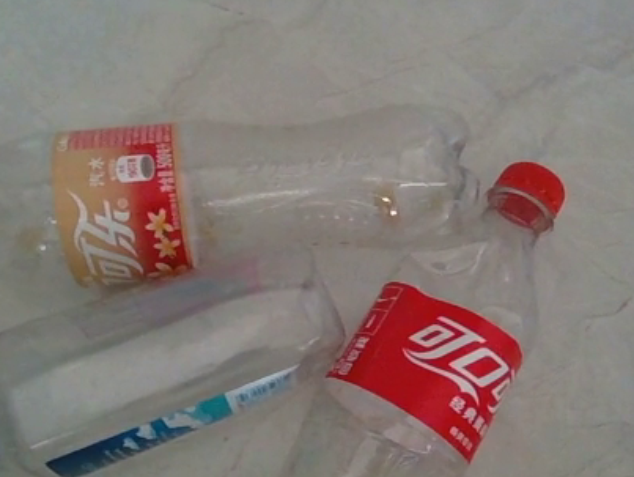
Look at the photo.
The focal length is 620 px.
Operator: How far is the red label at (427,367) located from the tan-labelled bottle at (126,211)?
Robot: About 11.9 centimeters
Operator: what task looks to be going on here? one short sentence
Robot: Possibly picking up or sorting plastic bottles, though no action is visible in the frame.
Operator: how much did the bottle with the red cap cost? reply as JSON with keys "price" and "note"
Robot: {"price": null, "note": "can't tell the price from the photo"}
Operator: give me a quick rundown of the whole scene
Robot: Three clear plastic bottles are lying close together on a pale, marble-looking surface. They look empty or nearly so, and their labels have Chinese text or colourful printing. No gripper or hand is in view.
